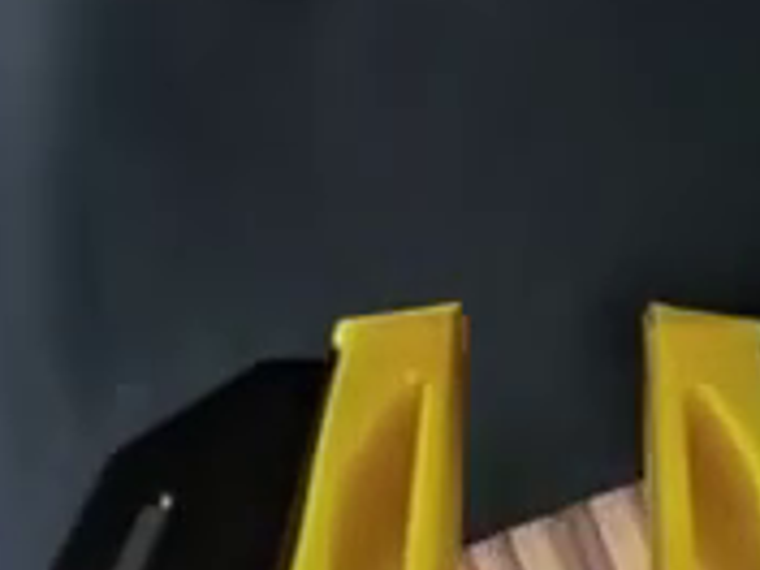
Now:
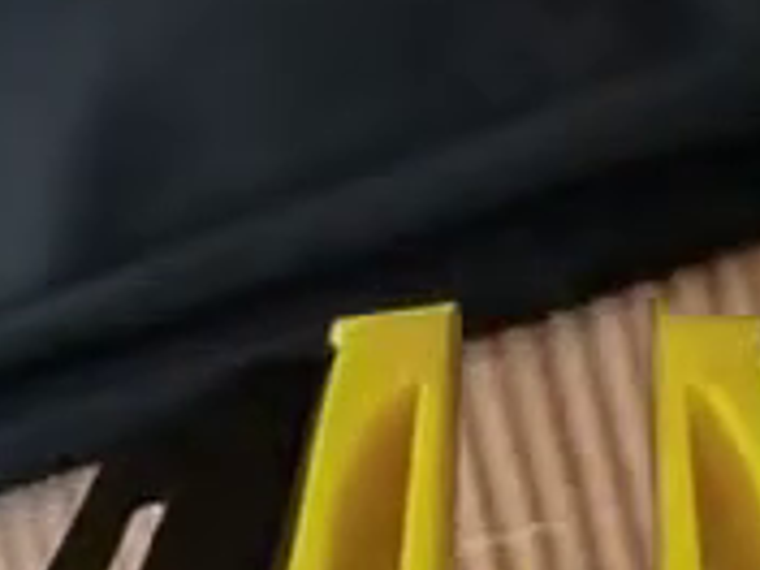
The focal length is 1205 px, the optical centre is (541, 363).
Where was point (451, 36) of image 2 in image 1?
out of view
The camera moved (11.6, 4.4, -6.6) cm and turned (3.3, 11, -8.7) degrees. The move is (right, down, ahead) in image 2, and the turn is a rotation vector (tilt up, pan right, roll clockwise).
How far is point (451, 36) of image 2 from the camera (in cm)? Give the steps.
Match in image 1: out of view, so can't triangulate
Depth: about 23.7 cm
